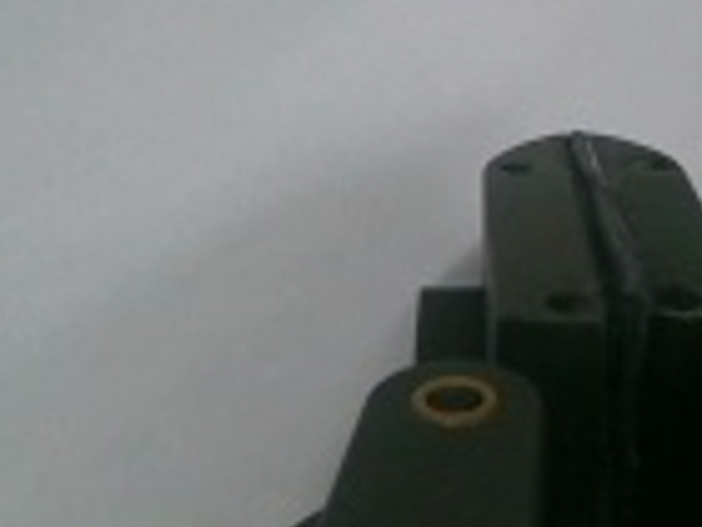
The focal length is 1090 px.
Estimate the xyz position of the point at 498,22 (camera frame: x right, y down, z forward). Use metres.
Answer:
(0.017, -0.027, 0.120)

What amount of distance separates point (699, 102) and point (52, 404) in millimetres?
76

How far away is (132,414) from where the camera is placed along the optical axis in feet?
0.34

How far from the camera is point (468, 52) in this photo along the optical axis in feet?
0.39

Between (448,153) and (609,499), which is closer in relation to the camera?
(609,499)

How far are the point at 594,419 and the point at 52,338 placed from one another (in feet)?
0.17

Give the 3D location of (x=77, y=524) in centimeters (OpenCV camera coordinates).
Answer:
(-2.4, 2.3, 10.0)

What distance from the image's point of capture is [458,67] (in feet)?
0.39

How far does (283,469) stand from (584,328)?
0.127ft

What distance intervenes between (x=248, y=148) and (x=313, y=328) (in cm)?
2.0

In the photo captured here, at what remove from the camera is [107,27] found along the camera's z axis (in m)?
0.11

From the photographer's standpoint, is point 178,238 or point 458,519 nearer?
point 458,519

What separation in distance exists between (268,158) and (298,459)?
1.19 inches

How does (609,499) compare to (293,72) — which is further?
(293,72)

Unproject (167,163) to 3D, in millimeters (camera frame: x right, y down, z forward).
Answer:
(-18, -10, 110)

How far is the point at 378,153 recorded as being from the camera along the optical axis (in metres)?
0.11

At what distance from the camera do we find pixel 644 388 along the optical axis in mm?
76

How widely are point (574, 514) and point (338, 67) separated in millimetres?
57

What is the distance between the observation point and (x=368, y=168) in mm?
113

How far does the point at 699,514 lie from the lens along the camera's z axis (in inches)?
3.08

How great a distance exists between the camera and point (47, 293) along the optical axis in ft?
0.34
